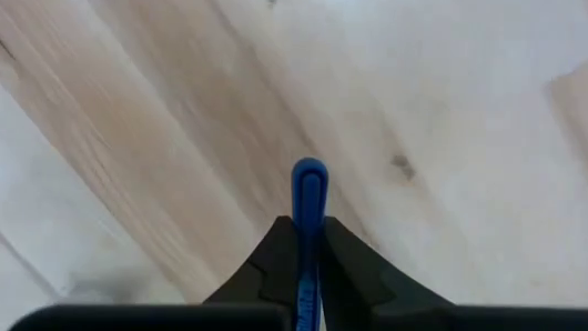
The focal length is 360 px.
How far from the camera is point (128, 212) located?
0.439 feet

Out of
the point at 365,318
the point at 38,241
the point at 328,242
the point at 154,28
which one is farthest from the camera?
the point at 38,241

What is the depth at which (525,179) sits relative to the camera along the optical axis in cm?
13.4

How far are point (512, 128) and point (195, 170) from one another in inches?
4.39

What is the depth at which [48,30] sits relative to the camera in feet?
0.377

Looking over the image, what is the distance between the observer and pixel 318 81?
12.2 cm

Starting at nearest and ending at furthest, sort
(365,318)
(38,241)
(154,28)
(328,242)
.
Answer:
(365,318) < (328,242) < (154,28) < (38,241)

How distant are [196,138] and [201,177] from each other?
15mm

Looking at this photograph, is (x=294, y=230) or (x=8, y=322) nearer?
(x=294, y=230)

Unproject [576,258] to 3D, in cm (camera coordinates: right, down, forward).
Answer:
(10.9, 3.6, 14.4)

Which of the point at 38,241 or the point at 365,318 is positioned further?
the point at 38,241

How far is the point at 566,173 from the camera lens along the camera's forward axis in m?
0.133

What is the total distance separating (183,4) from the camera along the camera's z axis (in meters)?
0.114

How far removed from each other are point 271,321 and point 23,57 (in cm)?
13.2

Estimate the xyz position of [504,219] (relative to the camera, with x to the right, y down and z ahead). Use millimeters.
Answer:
(78, 20, 138)

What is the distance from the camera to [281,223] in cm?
10.1

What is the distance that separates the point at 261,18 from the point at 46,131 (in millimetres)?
86

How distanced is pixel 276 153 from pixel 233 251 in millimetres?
43

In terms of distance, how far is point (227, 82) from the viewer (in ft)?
0.397

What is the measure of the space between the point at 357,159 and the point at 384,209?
0.022 m

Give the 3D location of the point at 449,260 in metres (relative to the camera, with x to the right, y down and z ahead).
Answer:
(0.061, 0.037, 0.143)

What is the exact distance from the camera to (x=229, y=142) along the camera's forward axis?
0.127 metres
